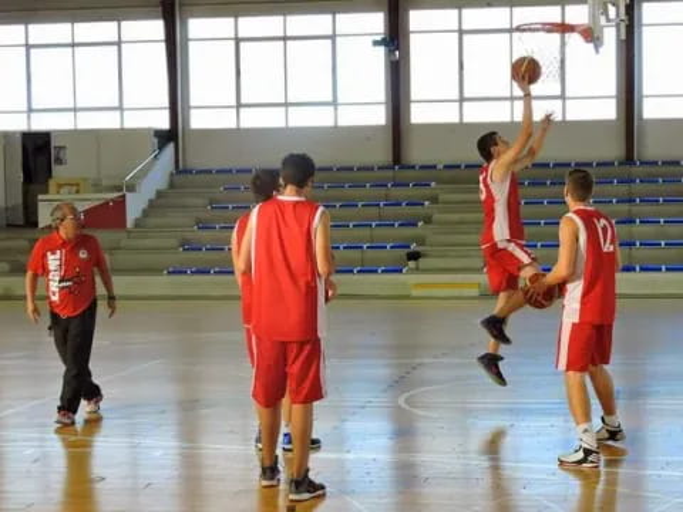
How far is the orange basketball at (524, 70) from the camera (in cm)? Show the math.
Edges: (511, 70), (541, 70)
True size ≈ 20.8 cm
Size in pixels = 541 - 511 = 30 px
Focal length ≈ 1150 px
Depth = focal length * true size / size in pixels = 1150 * 20.8 / 30 = 797.3 cm
